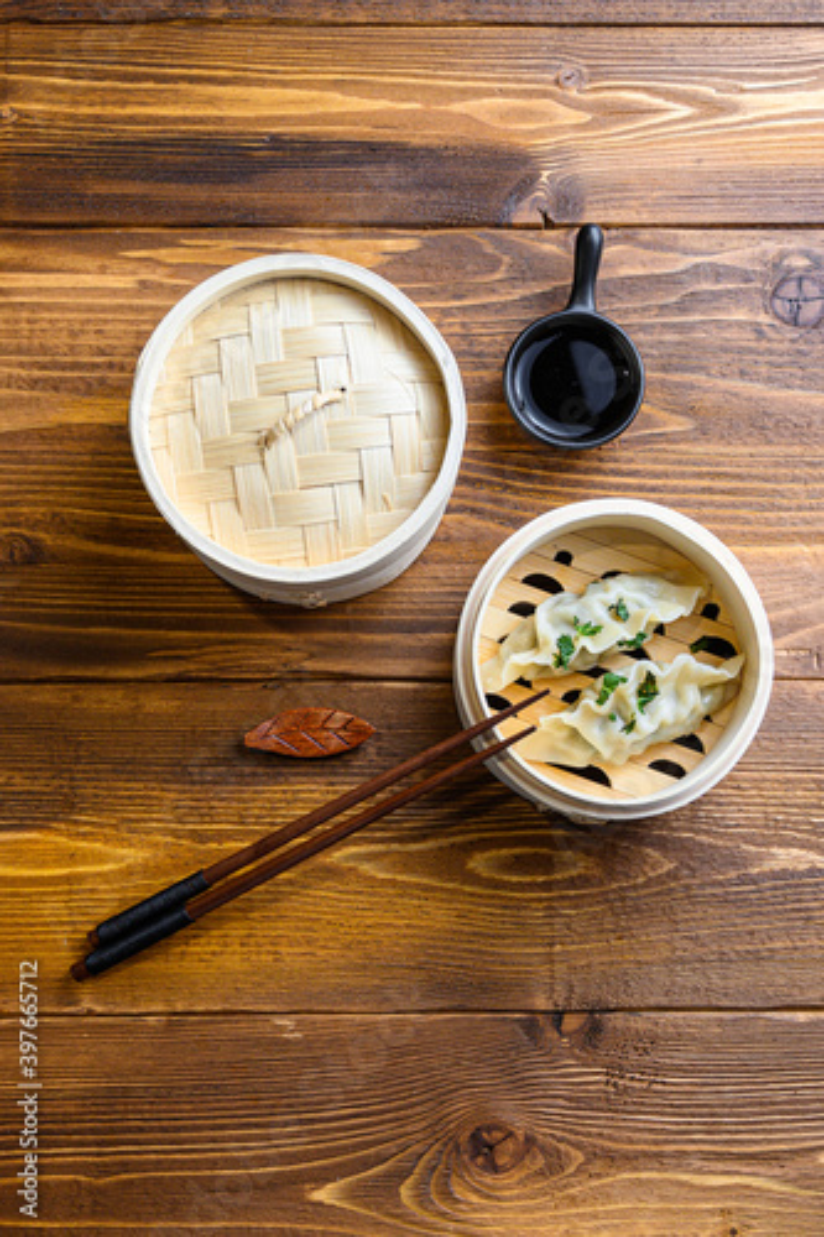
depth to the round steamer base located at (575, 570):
66 centimeters
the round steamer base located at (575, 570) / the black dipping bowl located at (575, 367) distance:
9 centimeters
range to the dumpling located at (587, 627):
64 centimeters
